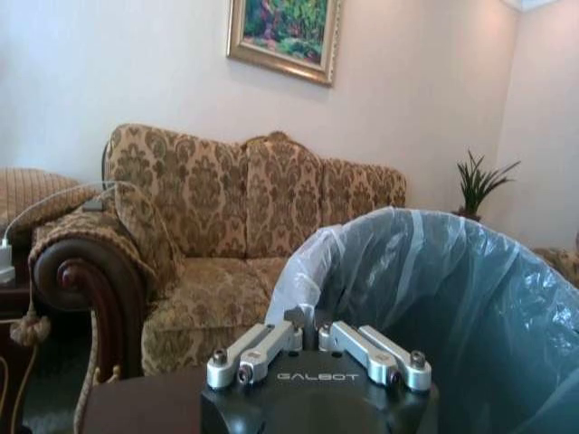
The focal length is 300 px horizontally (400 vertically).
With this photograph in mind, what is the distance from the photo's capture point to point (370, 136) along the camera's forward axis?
2447 mm

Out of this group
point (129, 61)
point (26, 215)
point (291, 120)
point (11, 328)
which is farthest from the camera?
point (291, 120)

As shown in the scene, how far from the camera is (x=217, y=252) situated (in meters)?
1.661

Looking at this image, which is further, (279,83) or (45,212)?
(279,83)

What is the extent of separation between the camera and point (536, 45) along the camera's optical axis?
9.529ft

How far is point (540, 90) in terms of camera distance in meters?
2.857

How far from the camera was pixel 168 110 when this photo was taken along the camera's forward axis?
1801 mm

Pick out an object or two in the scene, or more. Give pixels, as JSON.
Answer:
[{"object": "bag liner", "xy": [434, 289]}]

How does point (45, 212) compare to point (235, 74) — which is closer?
point (45, 212)

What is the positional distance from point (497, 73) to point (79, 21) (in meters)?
3.582

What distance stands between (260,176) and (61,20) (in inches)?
47.43

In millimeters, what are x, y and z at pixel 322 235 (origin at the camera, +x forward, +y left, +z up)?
(276, -27, -12)

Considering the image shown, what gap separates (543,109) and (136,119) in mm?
3549

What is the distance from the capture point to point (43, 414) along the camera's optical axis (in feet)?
3.672

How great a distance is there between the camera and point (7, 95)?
4.869ft

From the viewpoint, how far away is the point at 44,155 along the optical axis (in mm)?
1572

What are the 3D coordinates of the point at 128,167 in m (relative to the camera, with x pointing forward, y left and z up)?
(1.474, 0.834, 0.191)

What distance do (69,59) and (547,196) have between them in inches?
151.48
